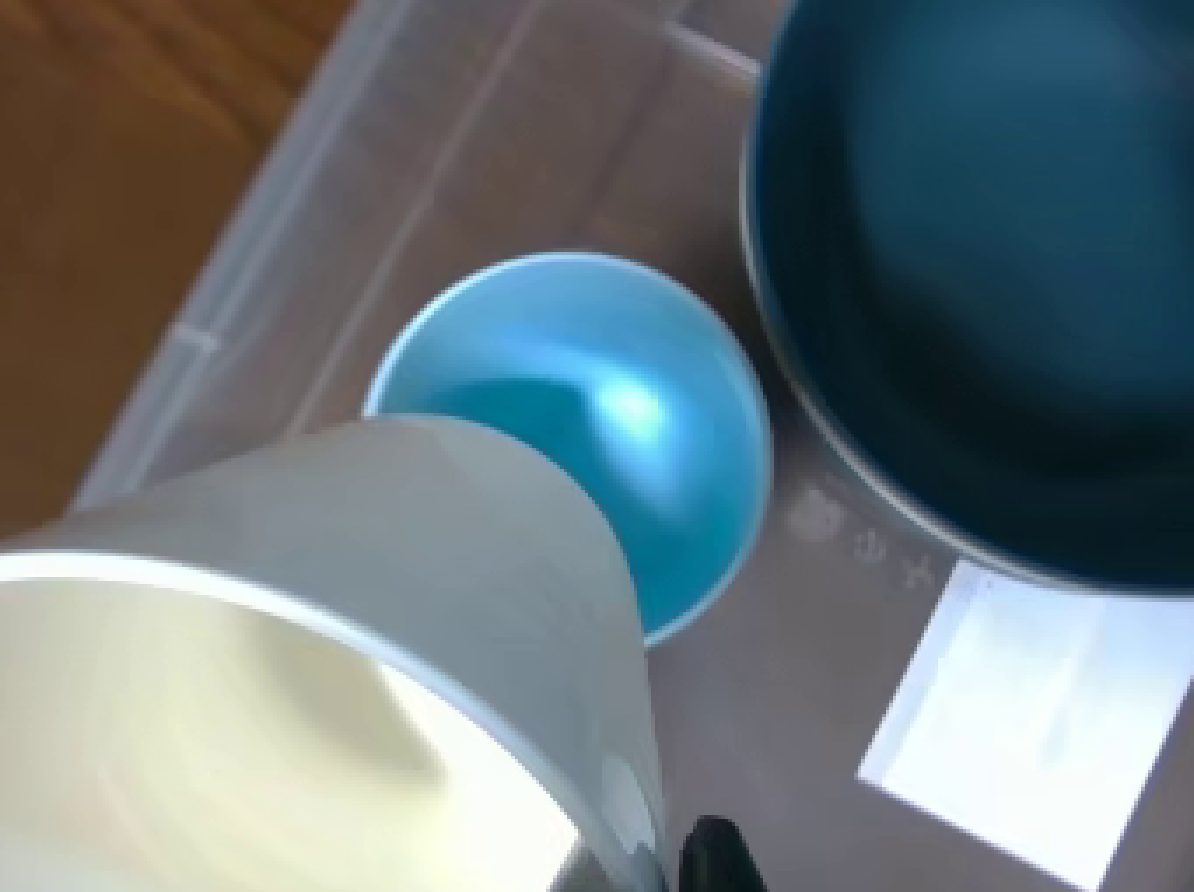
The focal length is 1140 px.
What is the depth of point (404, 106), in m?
0.22
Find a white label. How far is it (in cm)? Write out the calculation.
Location: (1052, 673)
Endpoints: (926, 640), (1161, 748)
Span in the image = √((1161 - 926)² + (748 - 640)²) = 259 px
Physical span ≈ 7.0 cm
Depth = focal length · physical span / span in the image = 1140 · 7.0 / 259 = 30.8 cm
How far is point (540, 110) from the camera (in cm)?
33.8
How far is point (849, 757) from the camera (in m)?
0.31
